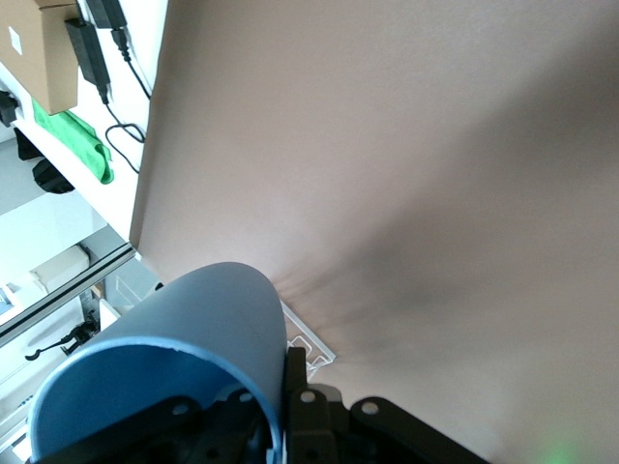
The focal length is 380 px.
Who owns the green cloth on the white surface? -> The photo doesn't show who owns the green cloth, so I can't tell.
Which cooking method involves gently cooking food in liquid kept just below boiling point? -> Simmering
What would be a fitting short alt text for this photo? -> Robot gripper holding a blue cup
I want the one farther from the camera, the spot at pixel (x=244, y=234) or the spot at pixel (x=371, y=130). -> the spot at pixel (x=244, y=234)
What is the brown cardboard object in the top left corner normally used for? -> It is normally used for storing or shipping things.
For my depth test, please say which of the spot at pixel (x=290, y=172) and the spot at pixel (x=257, y=262) is the farther object. -> the spot at pixel (x=257, y=262)
Check whether the distance from the camera to the cup at (x=185, y=349) exceeds 0.06 m. -> yes
Estimate depth: the spot at pixel (x=269, y=244). -> 0.718 m
